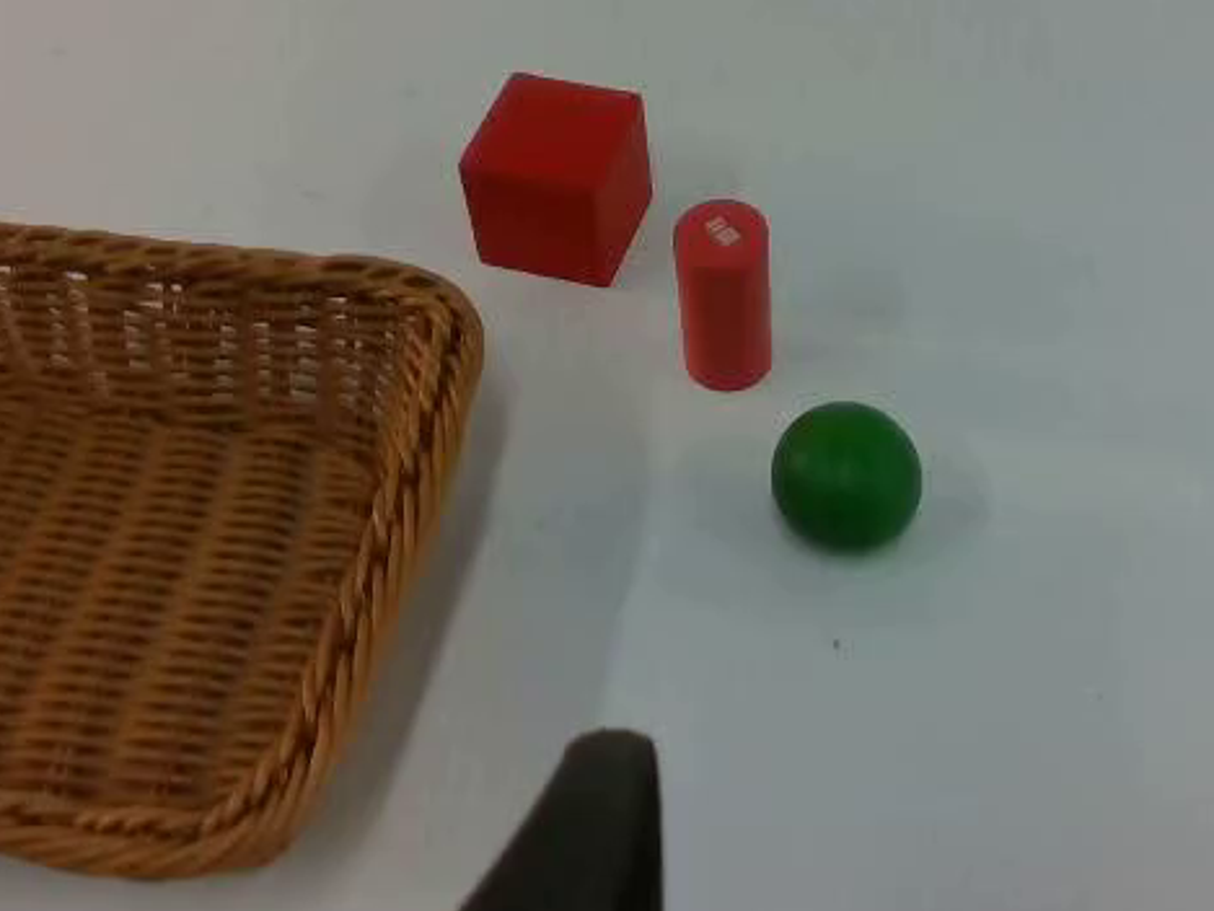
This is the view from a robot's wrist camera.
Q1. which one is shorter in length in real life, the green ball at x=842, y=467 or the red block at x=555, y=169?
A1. The green ball.

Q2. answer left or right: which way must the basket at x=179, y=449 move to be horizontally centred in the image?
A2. Right.

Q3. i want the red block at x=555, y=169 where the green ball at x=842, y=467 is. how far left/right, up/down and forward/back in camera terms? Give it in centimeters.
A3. 8.8 centimeters right, then 9.4 centimeters down, then 6.8 centimeters back.

